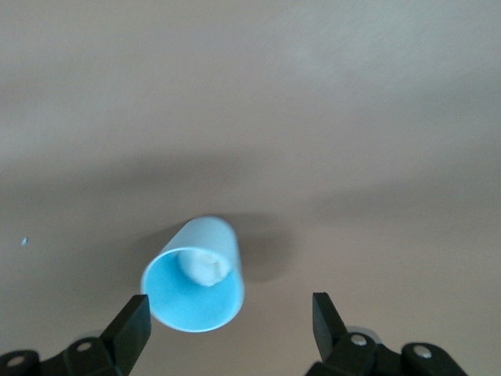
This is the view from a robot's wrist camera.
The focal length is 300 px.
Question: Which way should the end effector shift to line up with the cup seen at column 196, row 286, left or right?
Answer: left

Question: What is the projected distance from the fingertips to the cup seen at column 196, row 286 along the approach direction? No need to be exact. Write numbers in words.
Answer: eleven centimetres

